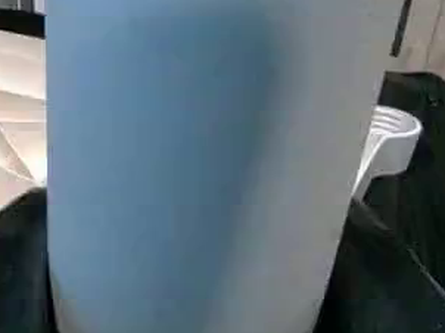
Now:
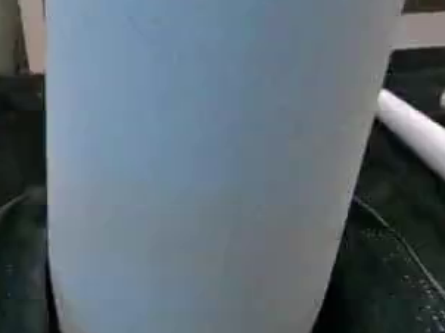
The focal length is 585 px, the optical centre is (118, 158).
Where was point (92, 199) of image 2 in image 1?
moved
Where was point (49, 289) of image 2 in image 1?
on the gripper
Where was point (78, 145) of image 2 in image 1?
moved
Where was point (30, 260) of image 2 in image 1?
on the gripper
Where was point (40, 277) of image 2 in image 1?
on the gripper
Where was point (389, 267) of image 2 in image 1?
on the gripper
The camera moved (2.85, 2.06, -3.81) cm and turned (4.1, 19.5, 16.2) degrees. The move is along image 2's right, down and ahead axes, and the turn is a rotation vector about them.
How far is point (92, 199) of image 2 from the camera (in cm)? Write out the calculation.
Match in image 1: it moved, so can't triangulate
Estimated depth ≈ 6.1 cm
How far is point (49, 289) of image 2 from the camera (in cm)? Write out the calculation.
Match in image 1: it moves with the camera, so can't triangulate
Estimated depth ≈ 7.3 cm
